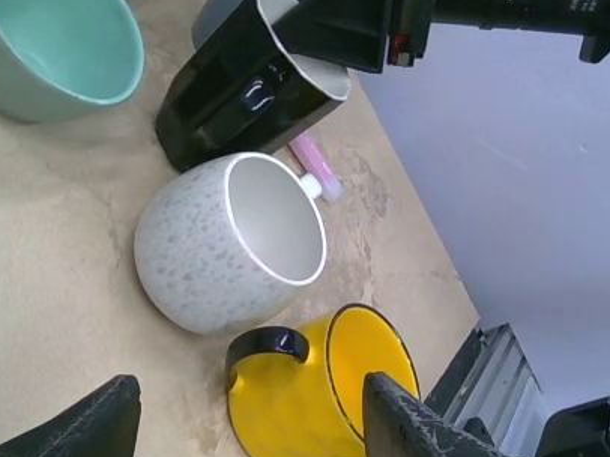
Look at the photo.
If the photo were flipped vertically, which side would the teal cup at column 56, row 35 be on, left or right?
left

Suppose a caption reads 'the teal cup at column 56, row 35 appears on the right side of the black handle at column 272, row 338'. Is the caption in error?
yes

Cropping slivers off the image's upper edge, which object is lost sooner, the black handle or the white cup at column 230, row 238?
the white cup

